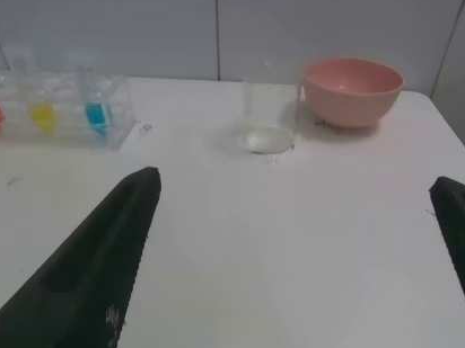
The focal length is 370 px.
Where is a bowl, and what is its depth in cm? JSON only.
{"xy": [356, 78], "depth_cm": 59.2}
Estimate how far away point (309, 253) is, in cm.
35.5
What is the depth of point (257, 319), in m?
0.30
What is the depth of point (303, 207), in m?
0.41
